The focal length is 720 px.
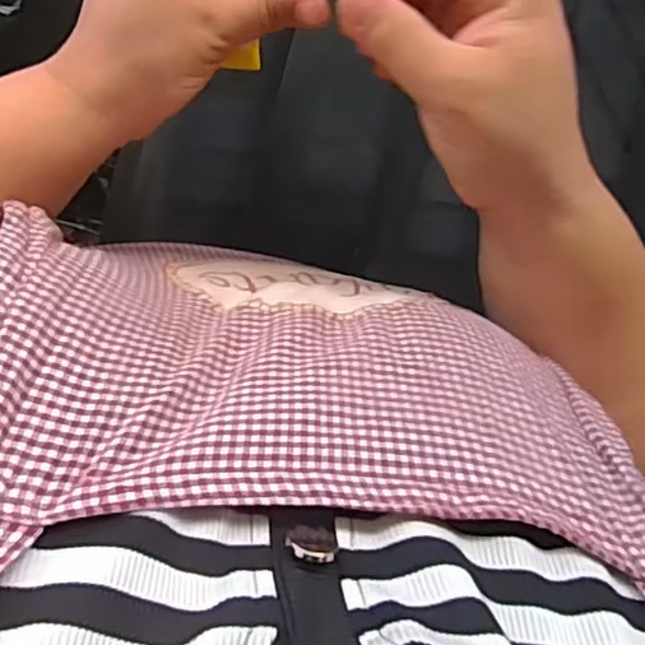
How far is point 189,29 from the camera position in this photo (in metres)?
0.284

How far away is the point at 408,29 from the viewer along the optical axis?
26.9 centimetres

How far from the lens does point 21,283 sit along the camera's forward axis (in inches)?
9.00

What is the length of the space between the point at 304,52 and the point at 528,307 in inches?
7.73

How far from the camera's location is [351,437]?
234 millimetres

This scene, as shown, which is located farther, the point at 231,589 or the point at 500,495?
the point at 500,495

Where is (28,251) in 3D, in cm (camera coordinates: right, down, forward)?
(-10.3, -2.6, 24.3)

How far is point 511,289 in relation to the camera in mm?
342

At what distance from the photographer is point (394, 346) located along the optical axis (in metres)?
0.278

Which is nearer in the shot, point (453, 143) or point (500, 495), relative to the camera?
point (500, 495)

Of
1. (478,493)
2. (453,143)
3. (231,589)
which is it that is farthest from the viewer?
(453,143)

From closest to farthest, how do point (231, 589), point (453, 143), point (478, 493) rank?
point (231, 589), point (478, 493), point (453, 143)

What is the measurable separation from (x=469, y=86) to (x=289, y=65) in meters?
0.180

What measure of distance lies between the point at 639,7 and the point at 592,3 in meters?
0.029

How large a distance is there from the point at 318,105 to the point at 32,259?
0.751 ft

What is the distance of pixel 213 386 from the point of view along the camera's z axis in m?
0.237

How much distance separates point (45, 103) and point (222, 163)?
0.162m

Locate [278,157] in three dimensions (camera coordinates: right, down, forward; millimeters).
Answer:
(-28, -103, 431)

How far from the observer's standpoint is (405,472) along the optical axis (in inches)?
9.11

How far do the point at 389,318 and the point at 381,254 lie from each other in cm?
16.3

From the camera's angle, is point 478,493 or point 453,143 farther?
point 453,143

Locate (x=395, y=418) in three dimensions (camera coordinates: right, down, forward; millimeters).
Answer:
(23, 29, 247)

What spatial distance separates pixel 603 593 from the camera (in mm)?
224
